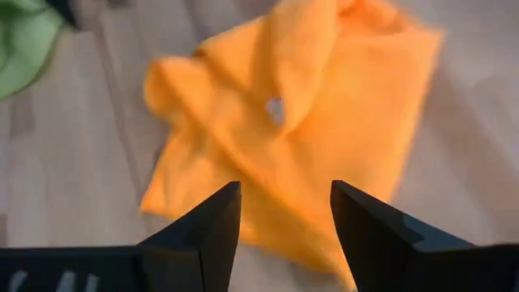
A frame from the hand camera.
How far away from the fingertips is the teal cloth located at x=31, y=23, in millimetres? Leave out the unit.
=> 345
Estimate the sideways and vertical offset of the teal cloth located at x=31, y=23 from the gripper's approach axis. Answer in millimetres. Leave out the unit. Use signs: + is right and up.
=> [-260, 82]
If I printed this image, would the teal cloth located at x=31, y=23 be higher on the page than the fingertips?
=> yes
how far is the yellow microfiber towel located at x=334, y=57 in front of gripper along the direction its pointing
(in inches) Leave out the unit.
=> 5.0
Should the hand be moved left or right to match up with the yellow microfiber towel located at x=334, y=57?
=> right
